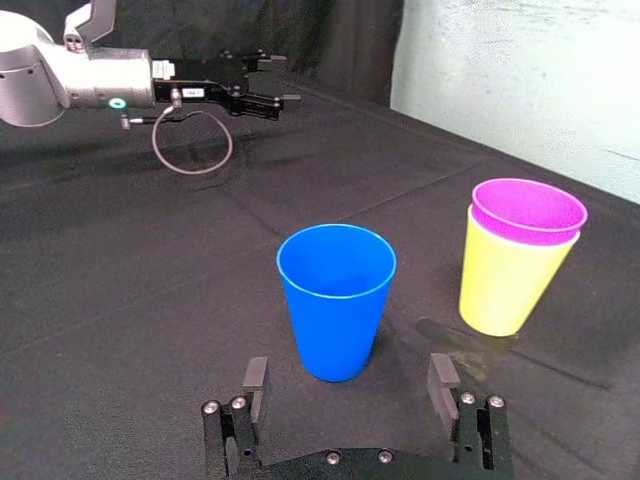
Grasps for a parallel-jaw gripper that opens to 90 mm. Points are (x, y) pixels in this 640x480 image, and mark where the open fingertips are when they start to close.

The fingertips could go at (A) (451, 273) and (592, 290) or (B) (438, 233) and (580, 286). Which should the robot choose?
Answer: B

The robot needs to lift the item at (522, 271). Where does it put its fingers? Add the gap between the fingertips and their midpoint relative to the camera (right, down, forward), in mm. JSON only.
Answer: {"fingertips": [[448, 221], [587, 262]], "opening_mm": 84, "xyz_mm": [120, -4, 249]}

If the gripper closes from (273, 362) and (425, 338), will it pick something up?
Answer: No

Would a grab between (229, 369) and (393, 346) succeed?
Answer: No

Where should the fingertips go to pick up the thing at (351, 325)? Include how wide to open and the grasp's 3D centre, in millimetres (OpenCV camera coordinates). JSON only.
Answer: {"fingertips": [[261, 294], [408, 299]], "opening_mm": 85, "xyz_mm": [6, 29, 228]}

